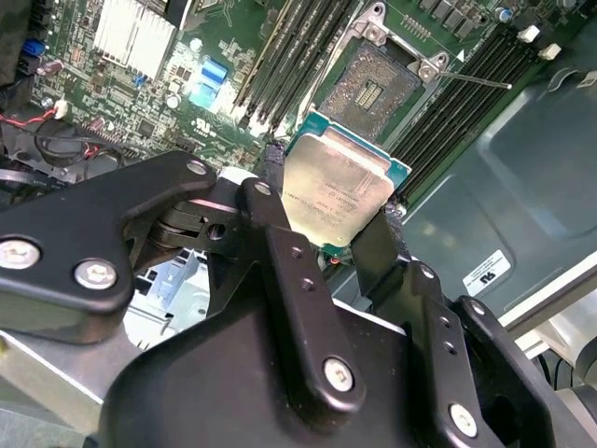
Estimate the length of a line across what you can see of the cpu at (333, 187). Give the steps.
Actual span ≈ 4.2 cm
Opposite edges: (285, 157), (374, 213)
Apparent span = √((374 - 285)² + (213 - 157)²) = 105 px
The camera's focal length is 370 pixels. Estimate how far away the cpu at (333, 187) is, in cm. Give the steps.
Depth = focal length × actual span / apparent span = 370 × 4.2 / 105 = 14.8 cm
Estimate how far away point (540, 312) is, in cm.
17.9
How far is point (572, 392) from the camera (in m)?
0.291
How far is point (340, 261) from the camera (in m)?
0.366
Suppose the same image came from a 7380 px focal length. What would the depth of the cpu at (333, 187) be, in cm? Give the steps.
Depth = focal length × actual span / apparent span = 7380 × 4.2 / 105 = 295.2 cm
